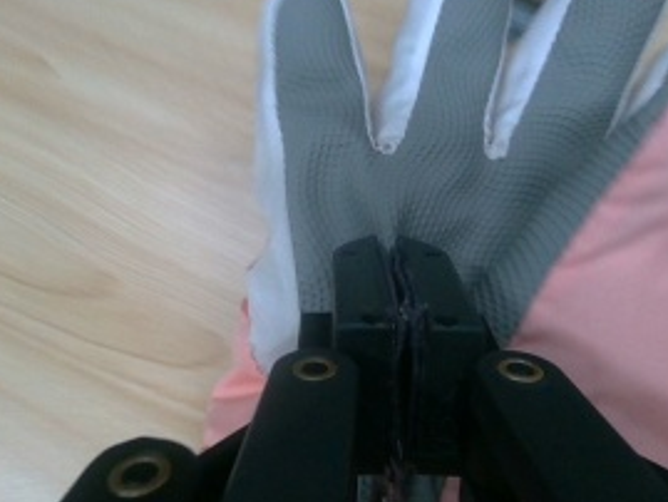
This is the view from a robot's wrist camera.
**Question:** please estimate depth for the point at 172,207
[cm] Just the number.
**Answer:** 17.7

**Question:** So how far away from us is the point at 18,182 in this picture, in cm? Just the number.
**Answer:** 18.3

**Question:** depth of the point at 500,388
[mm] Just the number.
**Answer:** 68

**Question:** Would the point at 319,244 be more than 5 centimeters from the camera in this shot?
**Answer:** Yep.

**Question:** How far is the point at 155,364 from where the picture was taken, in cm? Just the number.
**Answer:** 15.6

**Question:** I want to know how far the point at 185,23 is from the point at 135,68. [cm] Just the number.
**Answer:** 2.7

